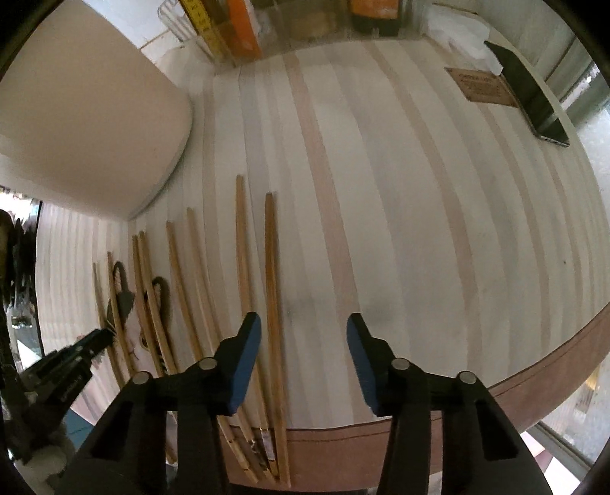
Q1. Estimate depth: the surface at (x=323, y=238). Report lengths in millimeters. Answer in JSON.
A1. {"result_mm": 145}

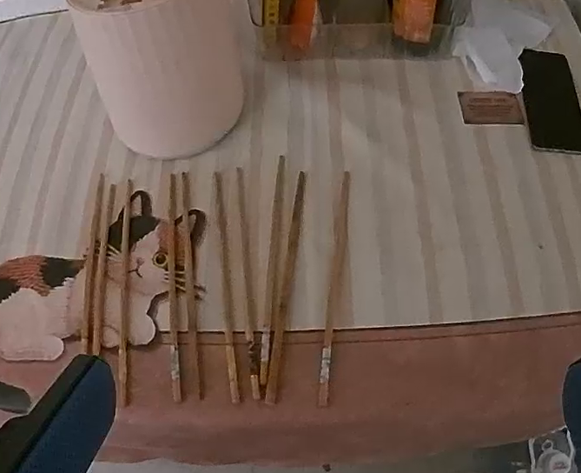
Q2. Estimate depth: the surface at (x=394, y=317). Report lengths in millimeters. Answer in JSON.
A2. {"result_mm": 475}

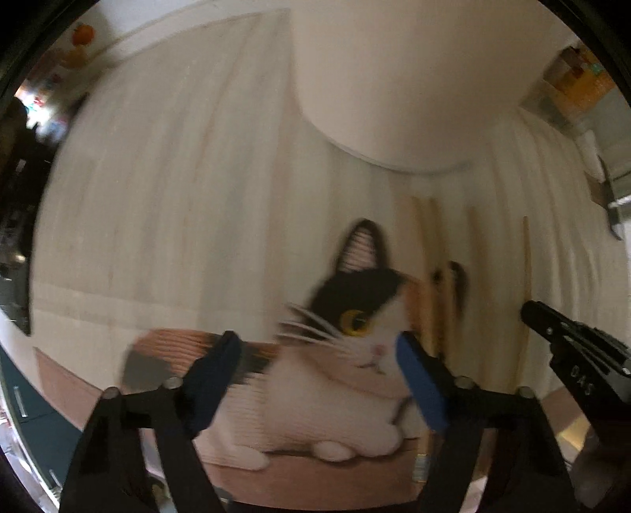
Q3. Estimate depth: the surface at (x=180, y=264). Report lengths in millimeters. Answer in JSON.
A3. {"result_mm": 146}

